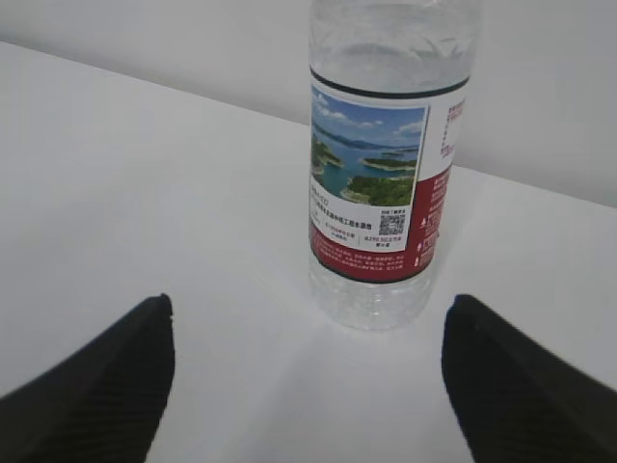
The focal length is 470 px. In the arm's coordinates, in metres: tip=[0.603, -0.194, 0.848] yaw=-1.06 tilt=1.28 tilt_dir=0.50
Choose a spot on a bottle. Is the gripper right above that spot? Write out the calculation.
Bottle: pixel (386, 174)
Spot straight below the gripper: below the image
Gap right in the image ≈ 0.033 m
Gap up in the image ≈ 0.072 m
Image right, in the arm's axes = (cos(yaw), sin(yaw)) = (cos(-1.06), sin(-1.06)) = (0.489, -0.872)
Image up, in the arm's axes = (-sin(yaw), cos(yaw)) = (0.872, 0.489)
Move = gap right * image right + gap up * image up = 0.033 * (0.489, -0.872) + 0.072 * (0.872, 0.489) = (0.079, 0.006) m
Target = tip + move = (0.603, -0.194) + (0.079, 0.006) = (0.682, -0.188) m
Distance to move = sqrt(0.079^2 + 0.006^2) = 0.079 m
Lined up (within 0.02 m)? 0.079 >= 0.02, so no
